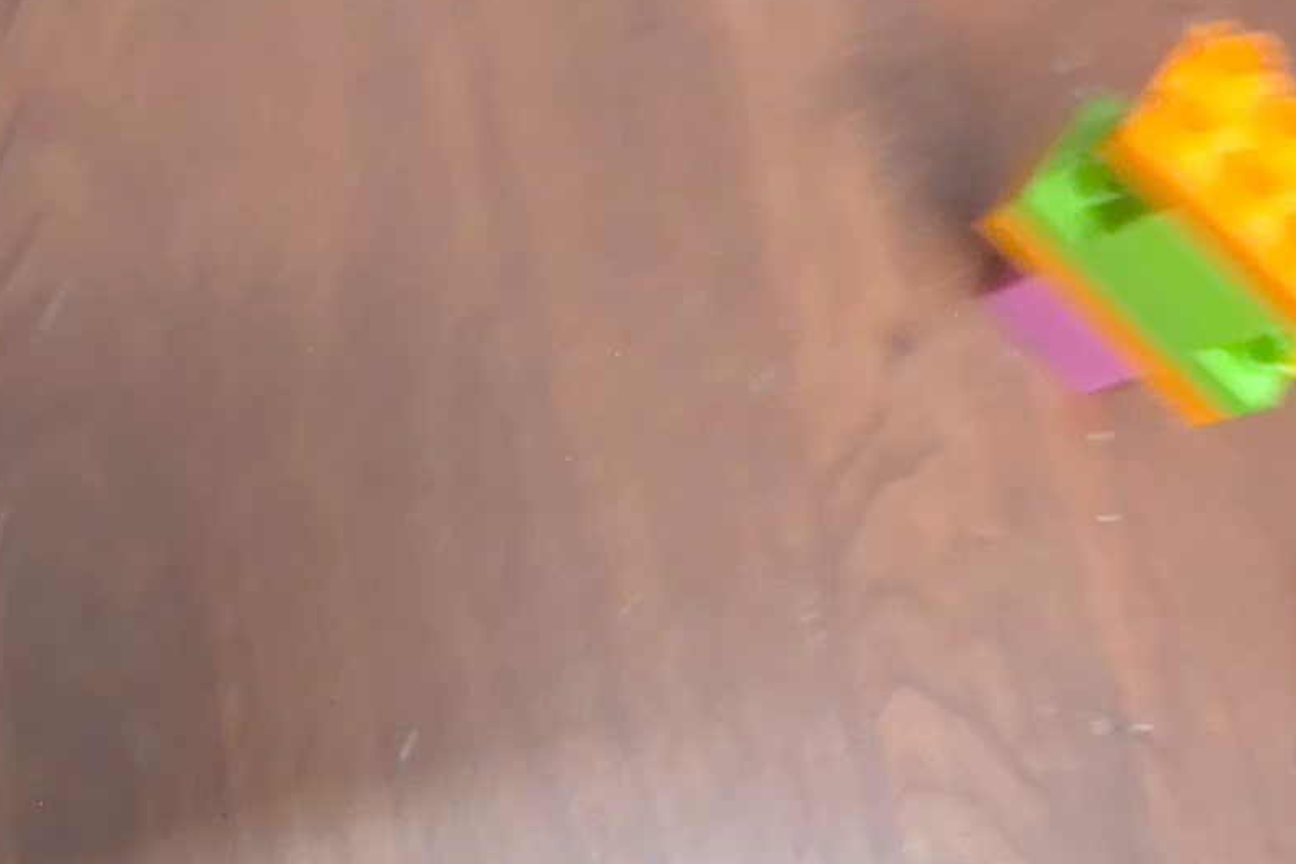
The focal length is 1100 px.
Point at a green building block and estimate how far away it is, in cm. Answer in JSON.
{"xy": [1081, 232], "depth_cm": 24.6}
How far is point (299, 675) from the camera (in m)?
0.22
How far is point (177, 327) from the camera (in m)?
0.24
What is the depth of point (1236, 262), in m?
0.22
